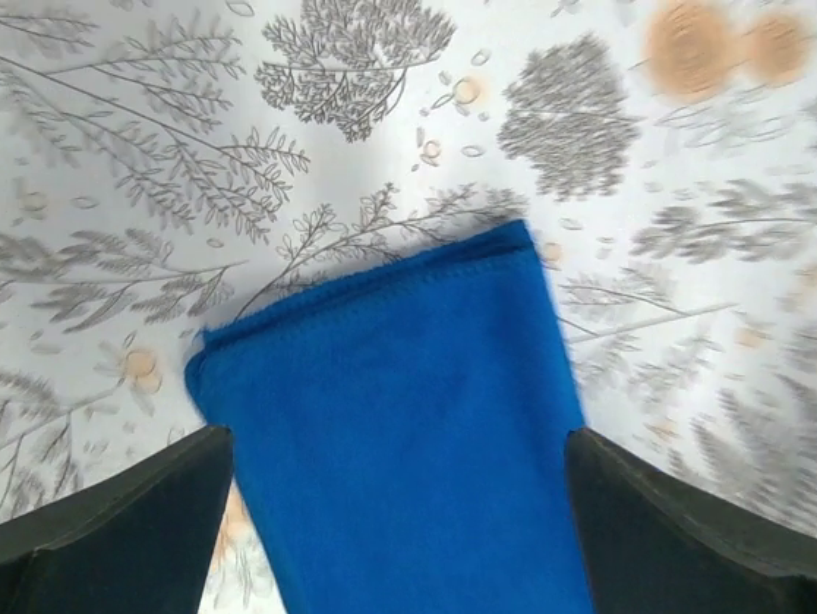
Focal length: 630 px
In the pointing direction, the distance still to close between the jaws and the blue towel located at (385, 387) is 0.07m.
